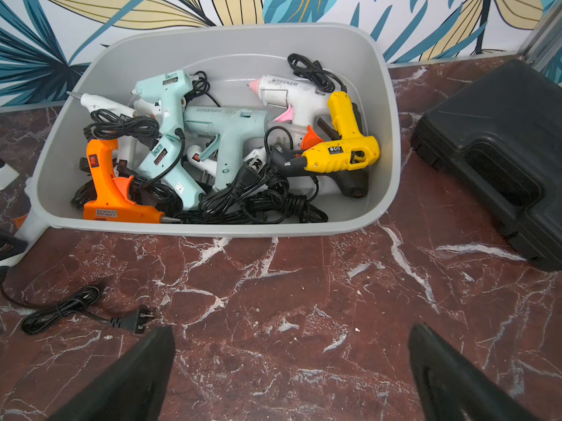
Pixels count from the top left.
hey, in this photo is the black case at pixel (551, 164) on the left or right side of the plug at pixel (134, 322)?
Right.
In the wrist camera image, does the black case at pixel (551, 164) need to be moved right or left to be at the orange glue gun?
Left.
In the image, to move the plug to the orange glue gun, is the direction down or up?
Up.
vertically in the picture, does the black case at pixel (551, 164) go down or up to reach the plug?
Down.
